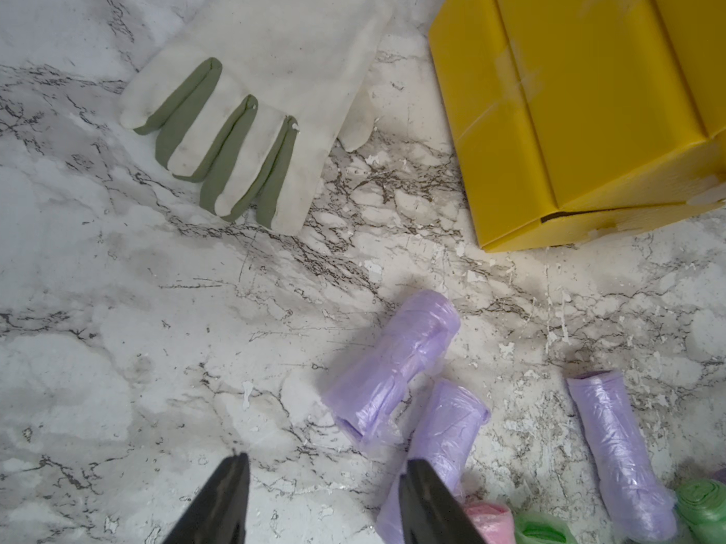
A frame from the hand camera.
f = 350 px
<question>Shift the hand to face the drawer located at (x=600, y=119): how much over and up or down, in inches? No need to be exact.</question>
<answer>6 right, then 3 up</answer>
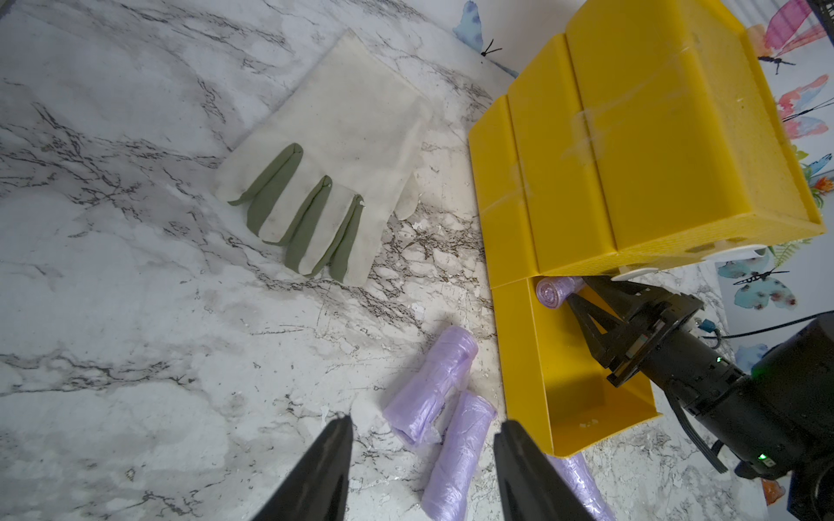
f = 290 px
<question>Shift the hand to face the pale glove: how much over and up or down, in inches? No need to be exact.</question>
<answer>3 left, then 2 up</answer>
